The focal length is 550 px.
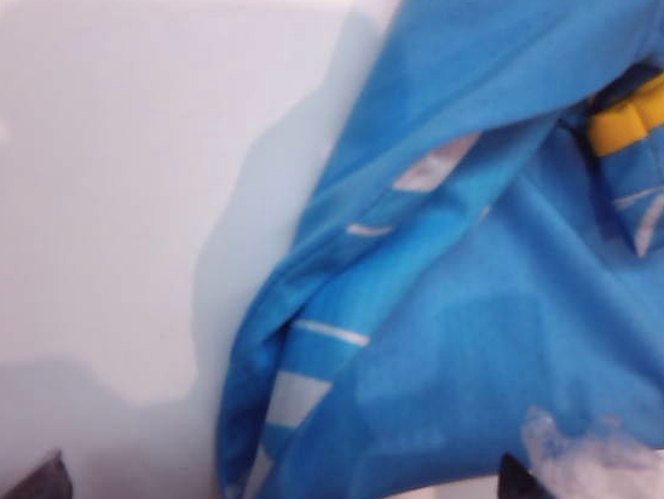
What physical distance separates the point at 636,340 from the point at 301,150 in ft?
0.354

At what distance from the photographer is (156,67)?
0.121 m

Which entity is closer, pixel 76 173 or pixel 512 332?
pixel 76 173

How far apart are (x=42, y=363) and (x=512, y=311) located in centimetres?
11.4

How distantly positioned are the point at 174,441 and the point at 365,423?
4.5cm

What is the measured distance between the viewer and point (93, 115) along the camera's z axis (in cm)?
11.8

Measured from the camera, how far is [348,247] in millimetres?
117

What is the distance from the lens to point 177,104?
0.123 metres

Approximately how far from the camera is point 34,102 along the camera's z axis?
0.114 m

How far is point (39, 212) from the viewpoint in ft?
0.380

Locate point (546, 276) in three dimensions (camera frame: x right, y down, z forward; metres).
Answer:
(0.058, 0.007, 0.148)

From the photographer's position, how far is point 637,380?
0.159 meters

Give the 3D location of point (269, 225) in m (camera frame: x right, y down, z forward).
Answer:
(-0.015, -0.006, 0.131)

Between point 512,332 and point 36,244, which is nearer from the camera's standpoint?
point 36,244

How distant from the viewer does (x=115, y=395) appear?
0.406ft

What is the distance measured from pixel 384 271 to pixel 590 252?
2.52 inches

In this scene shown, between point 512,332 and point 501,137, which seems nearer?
point 501,137

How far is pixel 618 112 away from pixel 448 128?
49 millimetres

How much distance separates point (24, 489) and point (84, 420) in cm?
4.0

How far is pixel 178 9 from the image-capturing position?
0.121 meters

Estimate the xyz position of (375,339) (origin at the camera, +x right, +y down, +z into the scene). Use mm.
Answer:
(11, 22, 135)
